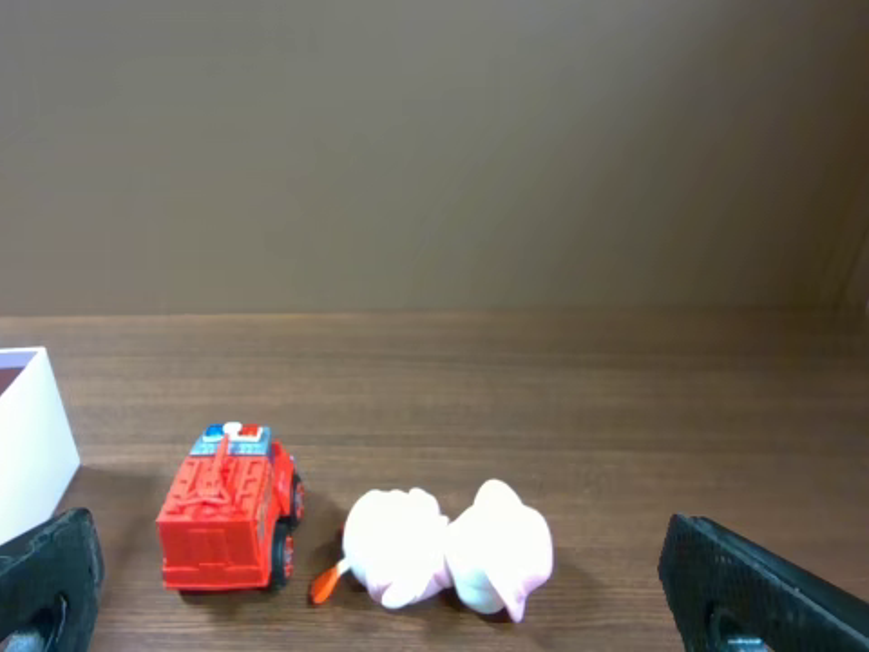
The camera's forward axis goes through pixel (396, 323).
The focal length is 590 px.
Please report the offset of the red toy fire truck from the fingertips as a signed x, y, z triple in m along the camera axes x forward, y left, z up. [0.180, 0.076, -0.050]
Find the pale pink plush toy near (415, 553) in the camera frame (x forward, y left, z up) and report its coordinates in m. [0.290, -0.009, -0.113]
